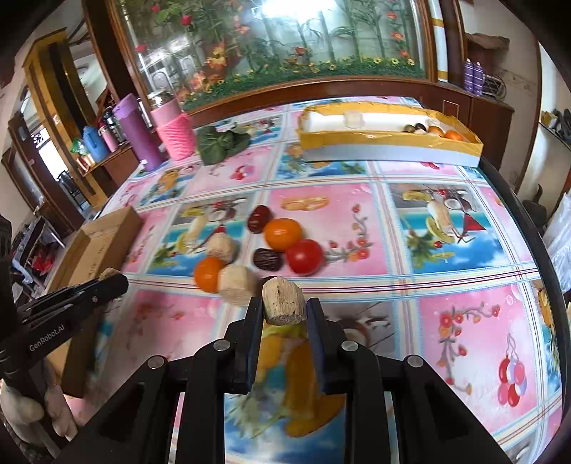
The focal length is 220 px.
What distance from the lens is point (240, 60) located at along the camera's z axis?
932mm

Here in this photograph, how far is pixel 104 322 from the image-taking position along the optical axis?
0.20m

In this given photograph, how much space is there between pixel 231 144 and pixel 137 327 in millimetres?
353

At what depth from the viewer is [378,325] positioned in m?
0.14

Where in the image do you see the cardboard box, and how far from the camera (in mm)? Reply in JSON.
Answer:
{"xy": [104, 232], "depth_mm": 332}

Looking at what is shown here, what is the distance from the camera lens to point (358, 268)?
7.01 inches

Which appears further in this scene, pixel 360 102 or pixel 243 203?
pixel 360 102

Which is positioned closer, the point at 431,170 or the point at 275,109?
the point at 431,170

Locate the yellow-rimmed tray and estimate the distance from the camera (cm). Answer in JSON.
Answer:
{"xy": [389, 143], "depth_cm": 24.1}

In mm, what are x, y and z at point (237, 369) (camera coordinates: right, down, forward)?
(-16, 44, 69)

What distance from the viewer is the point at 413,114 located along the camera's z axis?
33.2 cm

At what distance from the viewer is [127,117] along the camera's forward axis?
14.31 inches

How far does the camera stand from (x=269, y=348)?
0.497ft

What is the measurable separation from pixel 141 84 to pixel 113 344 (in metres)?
1.59

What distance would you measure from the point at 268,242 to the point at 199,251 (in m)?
0.09

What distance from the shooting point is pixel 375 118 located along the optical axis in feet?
1.15

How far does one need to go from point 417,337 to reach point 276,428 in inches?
4.62

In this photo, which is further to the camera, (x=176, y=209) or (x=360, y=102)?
(x=360, y=102)

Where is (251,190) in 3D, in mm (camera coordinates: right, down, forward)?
(-41, -74, 284)
